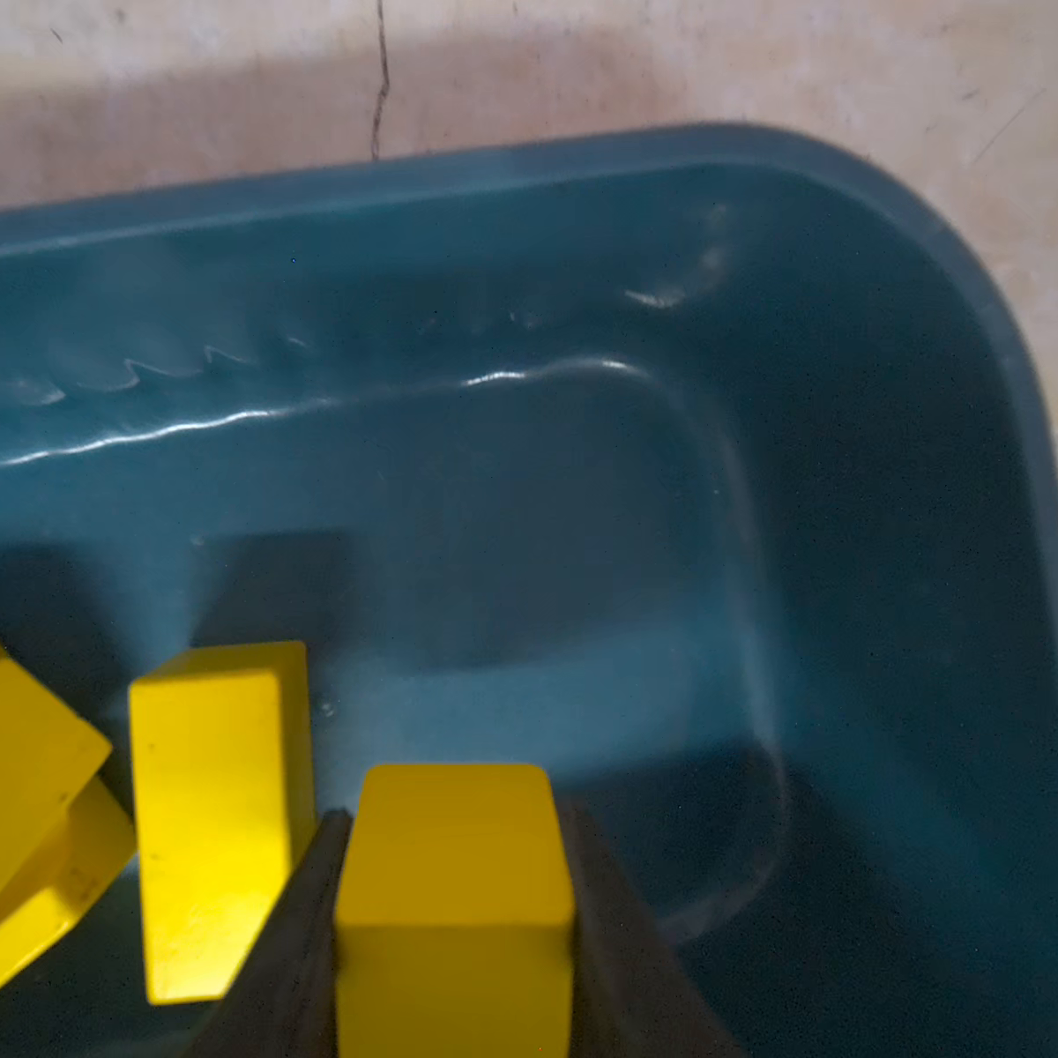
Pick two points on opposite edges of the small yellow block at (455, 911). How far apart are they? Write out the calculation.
Actual size ≈ 2.7 cm
Edge pixels: (336, 911), (574, 911)
Size in the image = 574 − 336 = 238 px
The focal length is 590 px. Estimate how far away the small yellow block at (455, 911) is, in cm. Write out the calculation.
Distance = focal length × actual size ÷ size in the image = 590 × 2.7 ÷ 238 = 6.7 cm
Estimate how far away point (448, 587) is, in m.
0.144
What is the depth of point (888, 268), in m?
0.099
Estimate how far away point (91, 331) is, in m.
0.103
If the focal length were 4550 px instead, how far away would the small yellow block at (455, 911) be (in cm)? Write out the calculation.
Distance = focal length × actual size ÷ size in the image = 4550 × 2.7 ÷ 238 = 51.6 cm
